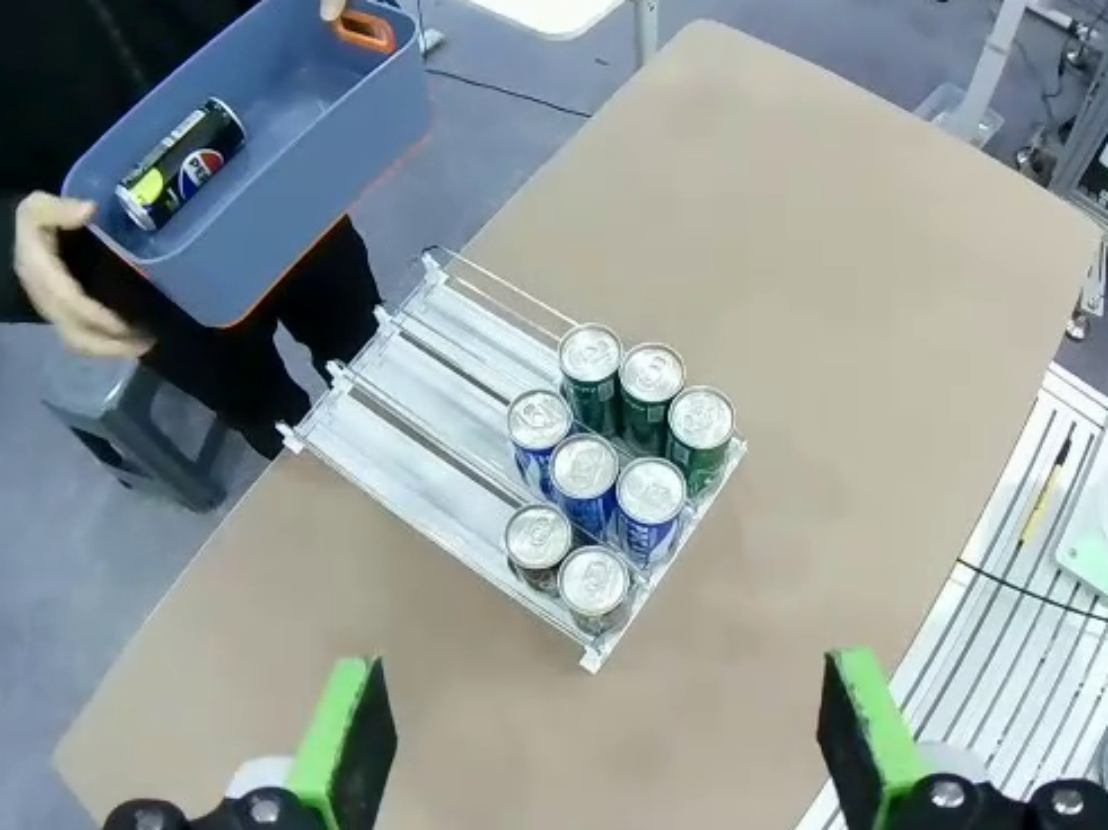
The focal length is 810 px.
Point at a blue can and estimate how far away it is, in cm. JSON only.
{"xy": [587, 465], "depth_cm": 60.1}
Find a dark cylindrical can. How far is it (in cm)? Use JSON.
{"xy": [702, 416], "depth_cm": 61.4}
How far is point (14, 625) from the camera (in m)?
1.56
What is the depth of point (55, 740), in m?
1.46
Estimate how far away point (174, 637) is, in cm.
69.3
